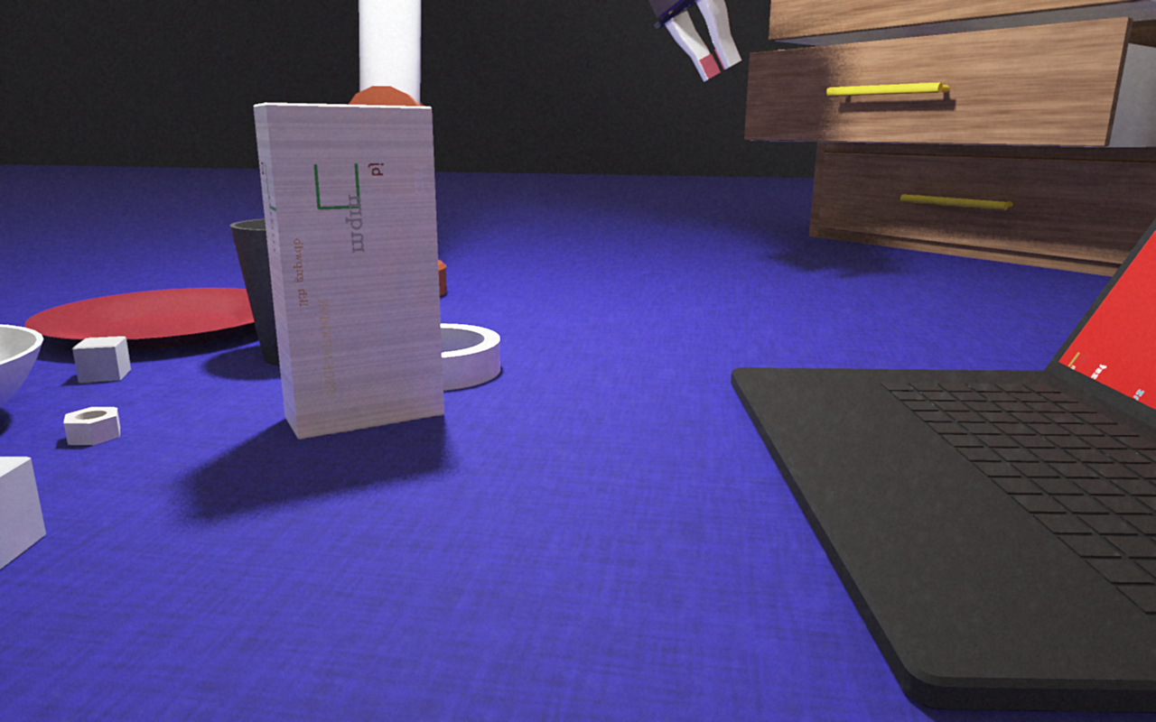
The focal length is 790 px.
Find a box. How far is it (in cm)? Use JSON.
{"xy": [352, 263], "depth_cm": 44.7}
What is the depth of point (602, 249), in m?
1.205
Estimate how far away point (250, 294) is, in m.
0.587
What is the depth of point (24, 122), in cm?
365.5
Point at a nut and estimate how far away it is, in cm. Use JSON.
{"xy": [92, 426], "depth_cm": 44.4}
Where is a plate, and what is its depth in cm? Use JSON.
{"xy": [150, 317], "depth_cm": 73.3}
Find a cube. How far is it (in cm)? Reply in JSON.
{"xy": [101, 359], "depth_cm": 55.3}
